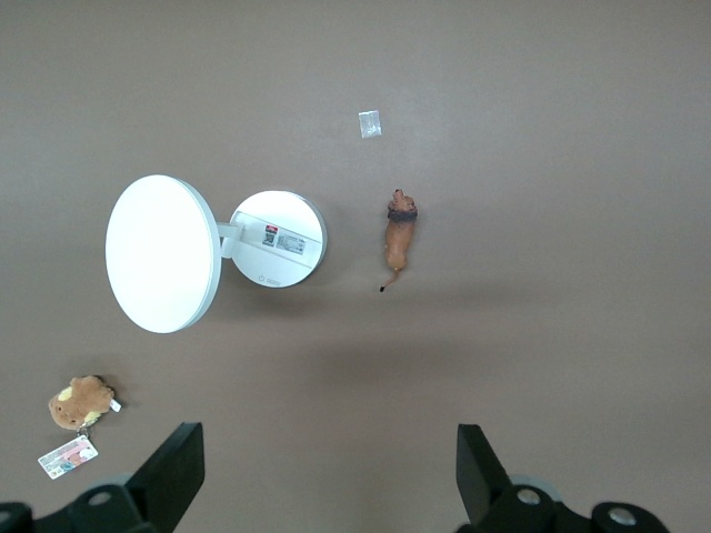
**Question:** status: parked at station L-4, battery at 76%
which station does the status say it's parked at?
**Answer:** it's parked at station L-4.

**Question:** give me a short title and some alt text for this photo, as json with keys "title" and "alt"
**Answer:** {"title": "a few items on a plain surface", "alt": "a white object with two round parts, a brown plush toy with a tag, a small brown animal figure and a small clear square on a grey-brown surface, with dark gripper fingers at the bottom"}

**Question:** Is the surface at column 222, row 393 farther from the camera than the surface at column 153, row 181, or is it the other way around?
**Answer:** the surface at column 222, row 393

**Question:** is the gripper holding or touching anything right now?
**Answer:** no, the gripper is open and isn't holding or touching anything.

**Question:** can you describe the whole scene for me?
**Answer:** a few items are spread out on a plain grey-brown surface: a white object with two round parts, a small brown animal figure with a dark band around its neck area, a small clear square and a brown plush toy with a tag. two dark gripper fingers reach in from the bottom edge, and soft shadows fall across the surface.

**Question:** What's the depth of the tag located at column 68, row 456 in this frame?
**Answer:** 623 mm

**Question:** Using depth, how far is the surface at column 209, row 233 from the tag located at column 68, row 456?
**Answer:** 546 mm

